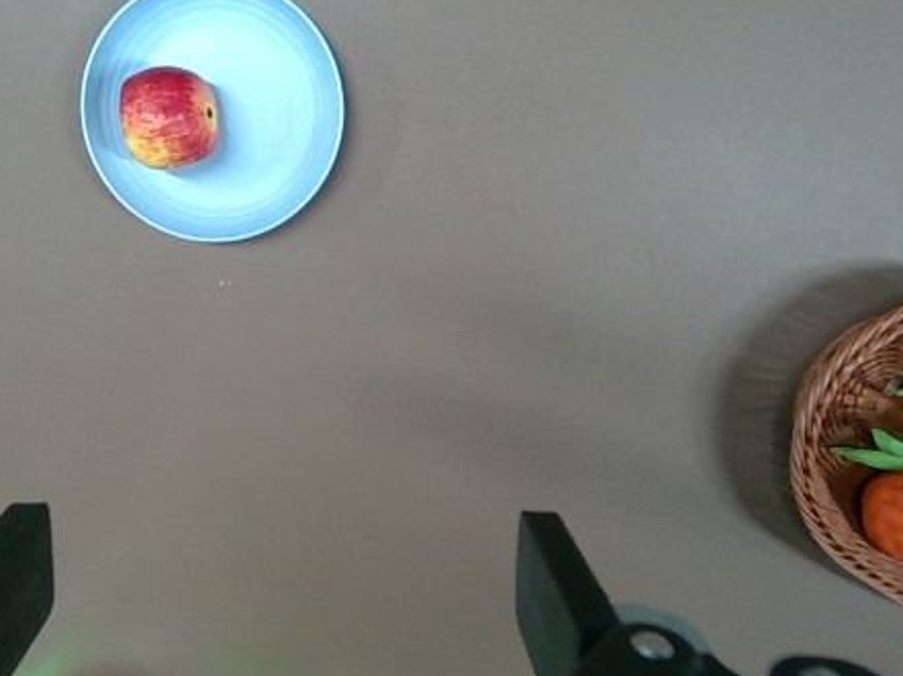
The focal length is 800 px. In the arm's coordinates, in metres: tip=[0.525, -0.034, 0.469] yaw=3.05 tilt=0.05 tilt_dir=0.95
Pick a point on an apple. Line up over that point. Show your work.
Apple: pixel (168, 101)
Going straight down, the gripper lands at: (337, 259)
Gap right in the picture ≈ -0.112 m
Gap up in the picture ≈ 0.122 m
Picture right, in the arm's axes = (cos(yaw), sin(yaw)) = (cos(3.05), sin(3.05)) = (-0.996, 0.091)
Picture up, in the arm's axes = (-sin(yaw), cos(yaw)) = (-0.091, -0.996)
Move = gap right × picture right + gap up × picture up = -0.112 × (-0.996, 0.091) + 0.122 × (-0.091, -0.996) = (0.100, -0.132) m
Target = tip + move = (0.525, -0.034) + (0.100, -0.132) = (0.625, -0.166) m
Distance to move = √(0.100² + (-0.132)²) = 0.166 m
Lined up before moving (within 0.02 m)? 0.166 ≥ 0.02, so no
